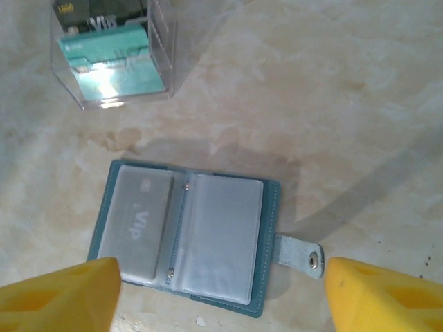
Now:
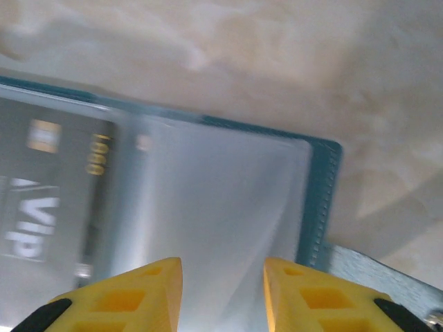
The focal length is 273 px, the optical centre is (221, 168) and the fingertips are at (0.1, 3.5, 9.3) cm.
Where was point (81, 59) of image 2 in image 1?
[162, 152]
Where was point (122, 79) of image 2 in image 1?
[179, 159]
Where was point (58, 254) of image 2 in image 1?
[148, 237]
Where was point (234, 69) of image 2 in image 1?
[229, 151]
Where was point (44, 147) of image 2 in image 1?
[146, 190]
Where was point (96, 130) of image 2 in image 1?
[166, 181]
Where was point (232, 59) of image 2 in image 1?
[228, 146]
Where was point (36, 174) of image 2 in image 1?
[141, 201]
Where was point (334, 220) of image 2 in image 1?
[282, 223]
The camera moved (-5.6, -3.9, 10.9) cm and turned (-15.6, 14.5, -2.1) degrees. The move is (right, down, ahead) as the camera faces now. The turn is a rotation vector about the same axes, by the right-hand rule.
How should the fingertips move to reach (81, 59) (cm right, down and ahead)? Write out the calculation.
In image 1: (162, 152)
Lens distortion: small
Corrected for the turn = (162, 152) rotated by (15.6, -14.5, 2.1) degrees = (79, 64)
Parallax in y = 64 − 59 = 5 px, too small to triangulate
Estimated depth ≈ 11.1 cm
Right of the camera = (x − centre x) × depth / focal length = (81 − 221) × 11.1 / 273 = -5.7 cm
Down from the camera = (y − centre y) × depth / focal length = (59 − 168) × 11.1 / 273 = -4.4 cm
From the fingertips = (right, down, depth) − fingertips = (-5.7, -4.4, 11.1) − (0.1, 3.5, 9.3) = (-5.8, -7.9, 1.8) cm
Between the fingers? no
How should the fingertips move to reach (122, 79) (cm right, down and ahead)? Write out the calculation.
In image 1: (179, 159)
Lens distortion: small
Corrected for the turn = (179, 159) rotated by (15.6, -14.5, 2.1) degrees = (101, 75)
Parallax in x = 101 − 122 = -21 px
Pixels from centre = 101 − 221 = -120 px
Depth = (focal length × move right − pixels from centre × move ahead) / parallax = (273 × (-5.6) − (-120) × 10.9) / (-21) = (-1528.8 − (-1308)) / (-21) = -220.8 / (-21) = 10.5 cm
Right of the camera = (x − centre x) × depth / focal length = (122 − 221) × 10.5 / 273 = -3.8 cm
Down from the camera = (y − centre y) × depth / focal length = (79 − 168) × 10.5 / 273 = -3.4 cm
From the fingertips = (right, down, depth) − fingertips = (-3.8, -3.4, 10.5) − (0.1, 3.5, 9.3) = (-3.9, -6.9, 1.2) cm
Between the fingers? no
